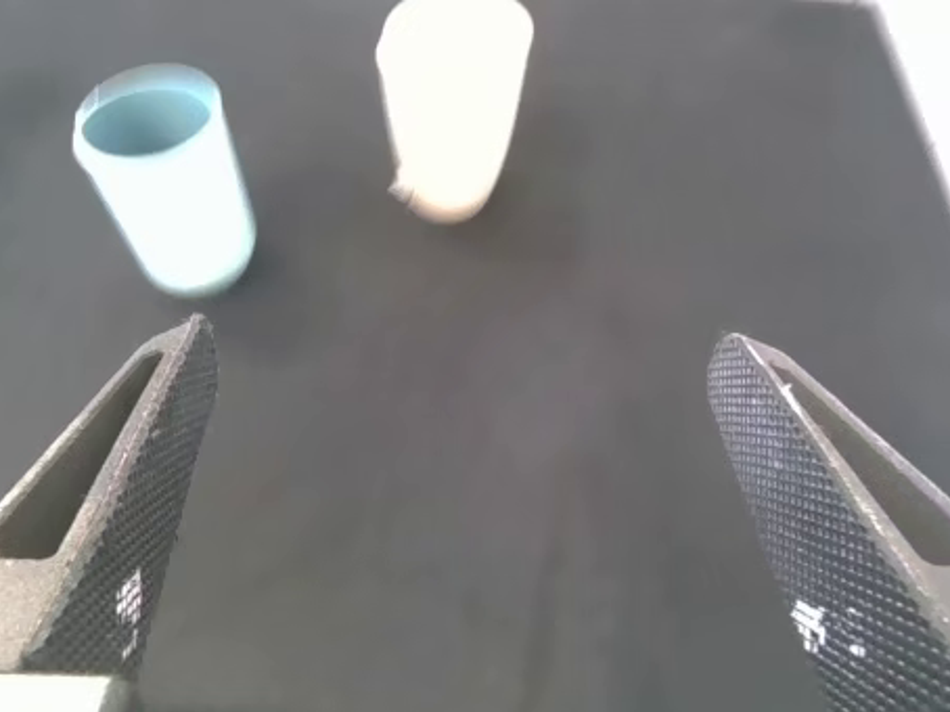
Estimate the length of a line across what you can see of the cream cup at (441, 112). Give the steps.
Actual size ≈ 7.4 cm
Edges: (386, 112), (517, 112)
Apparent size = 517 - 386 = 131 px
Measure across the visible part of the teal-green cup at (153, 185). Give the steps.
Actual size ≈ 6.9 cm
Edges: (104, 200), (237, 162)
Apparent size = √((237 - 104)² + (200 - 162)²) = 138 px
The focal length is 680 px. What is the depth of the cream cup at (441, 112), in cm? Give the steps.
Depth = focal length · actual size / apparent size = 680 · 7.4 / 131 = 38.4 cm
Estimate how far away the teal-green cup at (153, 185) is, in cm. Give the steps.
Depth = focal length · actual size / apparent size = 680 · 6.9 / 138 = 34.0 cm
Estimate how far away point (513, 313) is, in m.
0.392
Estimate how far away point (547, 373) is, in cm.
36.9
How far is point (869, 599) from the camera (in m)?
0.085
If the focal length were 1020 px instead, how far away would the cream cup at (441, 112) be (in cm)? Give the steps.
Depth = focal length · actual size / apparent size = 1020 · 7.4 / 131 = 57.6 cm
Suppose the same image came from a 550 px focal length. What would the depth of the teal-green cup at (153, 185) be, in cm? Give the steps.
Depth = focal length · actual size / apparent size = 550 · 6.9 / 138 = 27.5 cm
